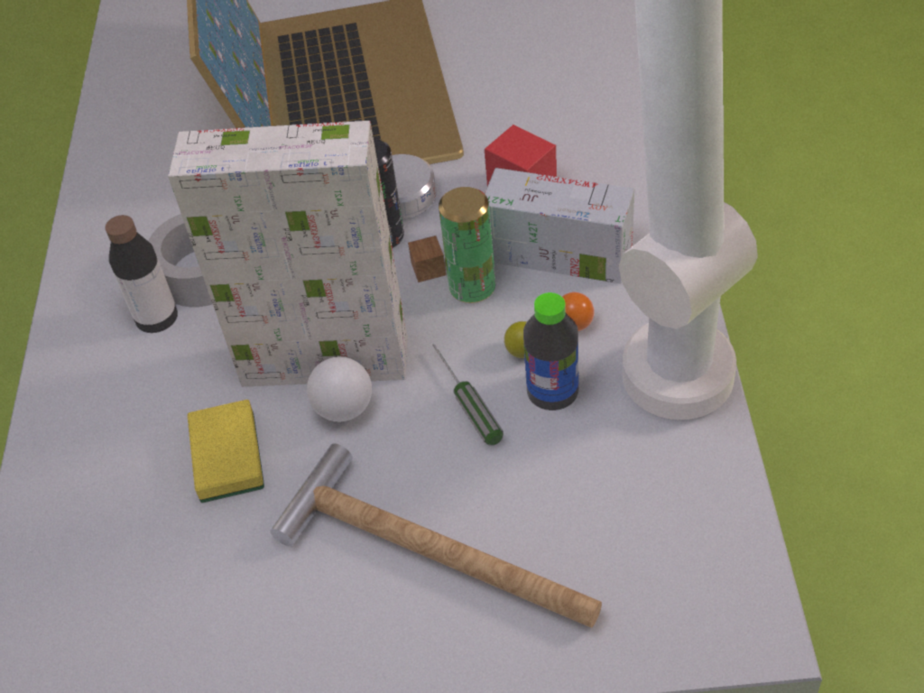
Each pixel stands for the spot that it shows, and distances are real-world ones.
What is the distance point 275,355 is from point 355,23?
2.069 feet

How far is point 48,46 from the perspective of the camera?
9.390 feet

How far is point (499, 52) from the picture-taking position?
1.662 metres

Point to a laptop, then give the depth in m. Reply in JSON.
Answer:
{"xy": [329, 71], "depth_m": 1.643}

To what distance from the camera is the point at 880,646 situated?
1.757 meters

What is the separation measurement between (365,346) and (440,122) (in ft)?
1.359

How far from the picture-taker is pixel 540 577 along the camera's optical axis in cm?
112.0

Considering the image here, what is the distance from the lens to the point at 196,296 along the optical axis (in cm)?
138.9

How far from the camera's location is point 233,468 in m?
1.223

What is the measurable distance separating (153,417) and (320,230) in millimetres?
315

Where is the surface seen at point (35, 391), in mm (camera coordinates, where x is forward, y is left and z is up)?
(1341, 465, -49)

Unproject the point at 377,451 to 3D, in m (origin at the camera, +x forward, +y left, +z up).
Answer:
(1.253, 0.086, -0.107)

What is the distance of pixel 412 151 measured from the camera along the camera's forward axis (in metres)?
1.528

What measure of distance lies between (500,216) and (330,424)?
29.5 cm

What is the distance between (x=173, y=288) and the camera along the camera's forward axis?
138.4cm

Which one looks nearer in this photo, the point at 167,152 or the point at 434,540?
the point at 434,540

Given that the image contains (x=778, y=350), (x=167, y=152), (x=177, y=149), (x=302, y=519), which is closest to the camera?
(x=177, y=149)

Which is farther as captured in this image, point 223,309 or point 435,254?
point 435,254

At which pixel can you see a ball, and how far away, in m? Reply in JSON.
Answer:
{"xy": [579, 309], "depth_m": 1.304}
